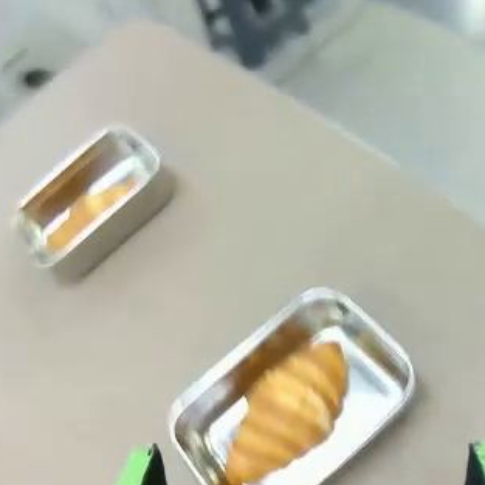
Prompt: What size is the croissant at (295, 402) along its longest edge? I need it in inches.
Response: Approximately 4.6 in.

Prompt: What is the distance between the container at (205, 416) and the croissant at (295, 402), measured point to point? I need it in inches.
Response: Approximately 3.9 in.

